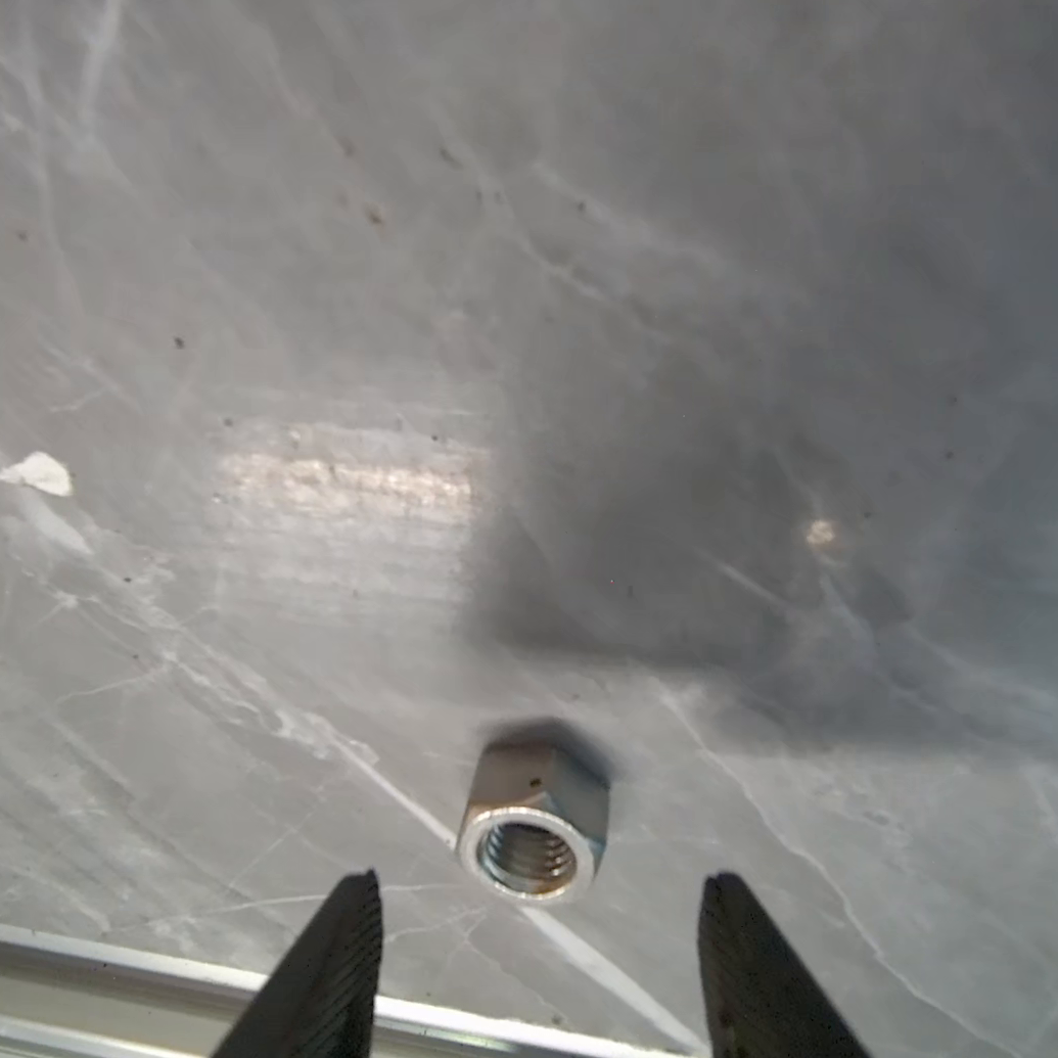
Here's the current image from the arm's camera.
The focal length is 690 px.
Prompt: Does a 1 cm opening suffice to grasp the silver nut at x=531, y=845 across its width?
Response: No

